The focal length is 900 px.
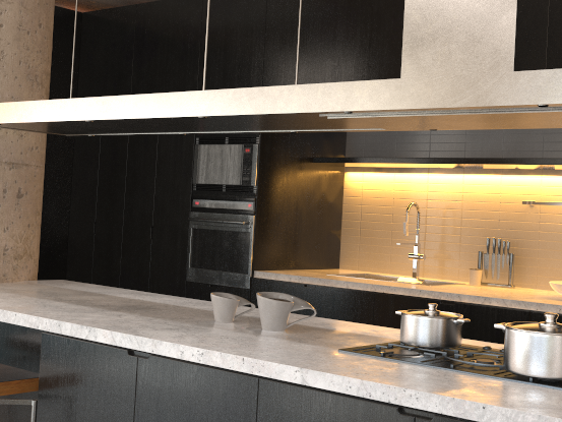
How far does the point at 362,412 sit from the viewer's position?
2.39 meters

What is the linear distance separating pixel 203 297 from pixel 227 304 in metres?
3.39

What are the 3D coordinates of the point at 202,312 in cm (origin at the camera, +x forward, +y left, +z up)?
(376, 32, -42)

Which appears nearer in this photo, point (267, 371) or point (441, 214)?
point (267, 371)

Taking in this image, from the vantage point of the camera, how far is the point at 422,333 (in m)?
2.92

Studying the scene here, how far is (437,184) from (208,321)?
353 centimetres

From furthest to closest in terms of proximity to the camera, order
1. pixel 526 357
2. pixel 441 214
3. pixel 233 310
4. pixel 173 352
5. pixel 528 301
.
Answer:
1. pixel 441 214
2. pixel 528 301
3. pixel 233 310
4. pixel 173 352
5. pixel 526 357

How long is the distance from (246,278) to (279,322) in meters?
3.24

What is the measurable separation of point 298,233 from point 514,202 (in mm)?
1644

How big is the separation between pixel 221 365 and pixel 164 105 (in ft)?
3.42

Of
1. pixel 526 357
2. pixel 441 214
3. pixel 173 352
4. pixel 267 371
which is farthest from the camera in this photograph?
pixel 441 214

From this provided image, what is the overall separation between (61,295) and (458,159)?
2.99 meters

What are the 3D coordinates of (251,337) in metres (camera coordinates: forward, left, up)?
(3.11, 0.10, -0.43)

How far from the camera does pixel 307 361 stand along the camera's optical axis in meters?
2.65

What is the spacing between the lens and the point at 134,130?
4.00 m

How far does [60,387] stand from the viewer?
129 inches

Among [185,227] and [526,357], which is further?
[185,227]

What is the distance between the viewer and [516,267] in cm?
618

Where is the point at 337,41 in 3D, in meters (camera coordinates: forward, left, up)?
(6.03, -0.38, 1.14)

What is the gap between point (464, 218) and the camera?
647cm

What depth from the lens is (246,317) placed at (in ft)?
12.0

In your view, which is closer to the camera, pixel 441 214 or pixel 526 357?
pixel 526 357

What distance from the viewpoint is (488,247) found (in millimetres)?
6178
